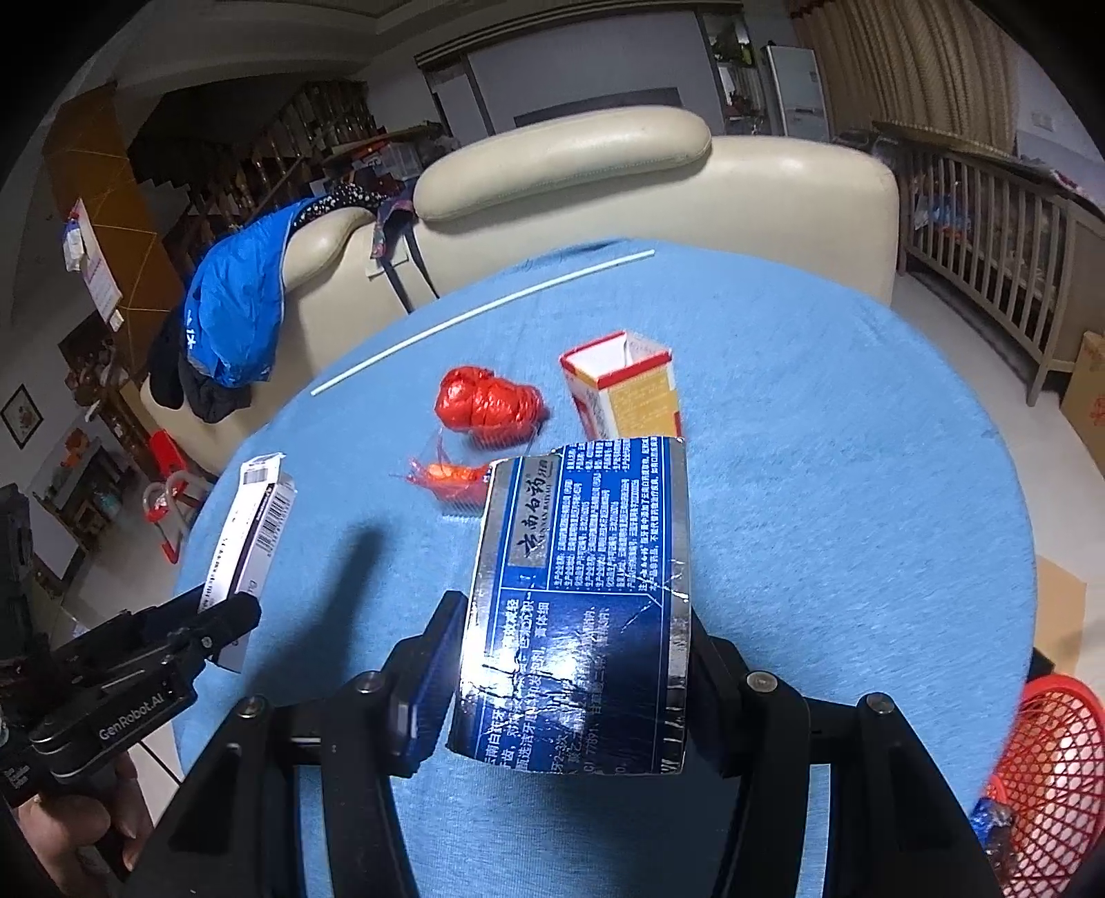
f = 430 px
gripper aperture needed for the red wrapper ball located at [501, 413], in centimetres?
4.9 centimetres.
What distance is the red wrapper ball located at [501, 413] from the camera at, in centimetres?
30.1 centimetres.
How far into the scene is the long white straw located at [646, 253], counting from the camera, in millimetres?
580 millimetres.
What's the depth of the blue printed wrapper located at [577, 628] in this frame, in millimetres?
92 millimetres.
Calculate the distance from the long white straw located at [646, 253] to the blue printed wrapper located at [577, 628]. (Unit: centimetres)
64.0 centimetres.
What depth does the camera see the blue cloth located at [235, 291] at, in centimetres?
65.8 centimetres.
